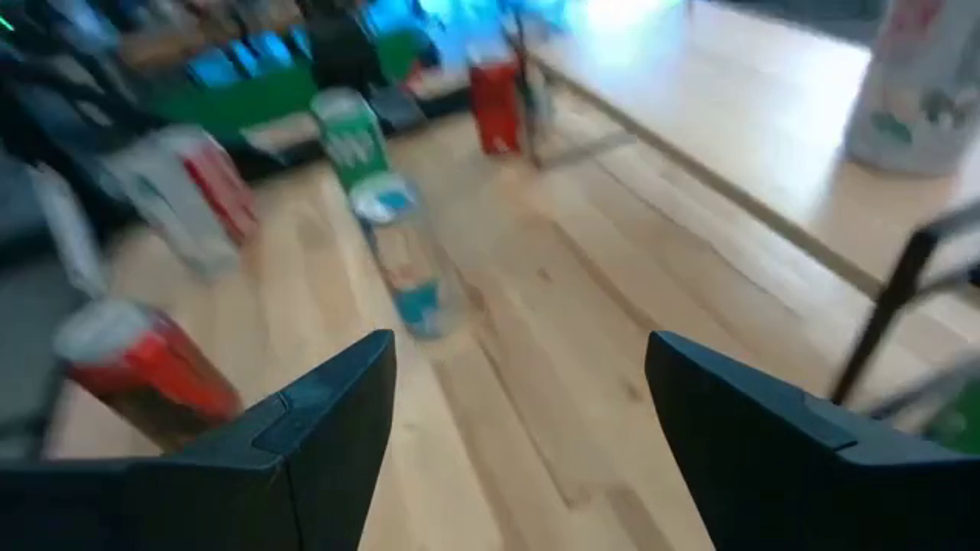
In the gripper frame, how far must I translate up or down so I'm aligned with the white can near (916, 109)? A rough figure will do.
46 millimeters up
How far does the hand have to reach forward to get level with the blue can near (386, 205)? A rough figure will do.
~245 millimeters
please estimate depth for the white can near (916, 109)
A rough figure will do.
~245 millimeters
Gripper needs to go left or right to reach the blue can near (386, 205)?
left
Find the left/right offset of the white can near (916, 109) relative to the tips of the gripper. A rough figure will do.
201 millimeters to the right
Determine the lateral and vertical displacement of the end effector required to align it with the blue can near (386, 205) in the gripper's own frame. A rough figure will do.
83 millimeters to the left, 23 millimeters down
